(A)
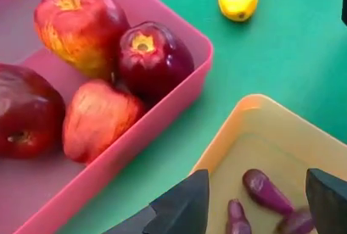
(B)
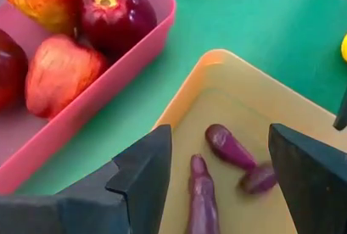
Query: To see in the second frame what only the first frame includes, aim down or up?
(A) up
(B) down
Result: (A)
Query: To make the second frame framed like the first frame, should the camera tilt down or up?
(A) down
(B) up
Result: (B)
